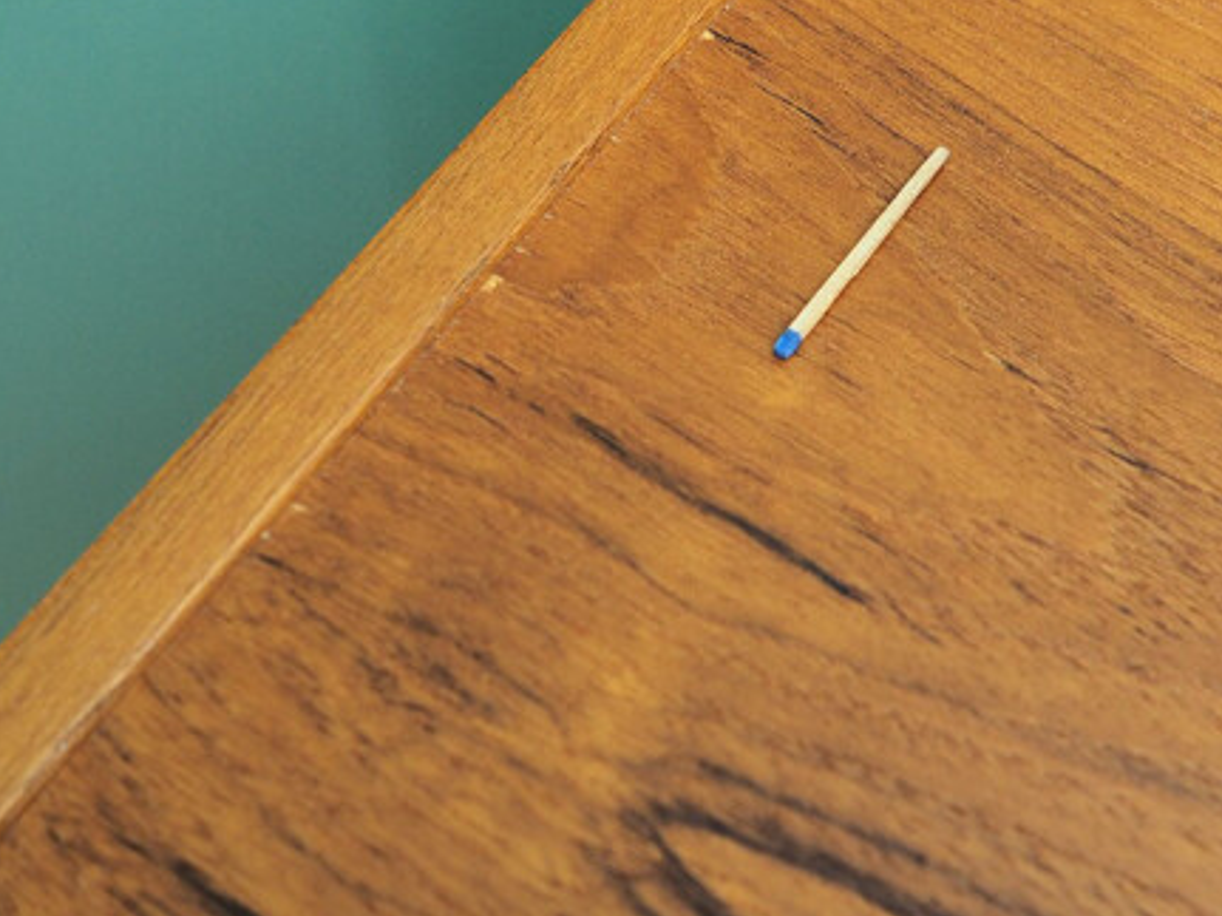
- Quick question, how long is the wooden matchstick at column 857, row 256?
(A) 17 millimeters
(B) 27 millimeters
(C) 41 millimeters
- (C) 41 millimeters
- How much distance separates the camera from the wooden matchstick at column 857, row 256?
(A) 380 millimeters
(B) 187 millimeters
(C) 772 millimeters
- (A) 380 millimeters
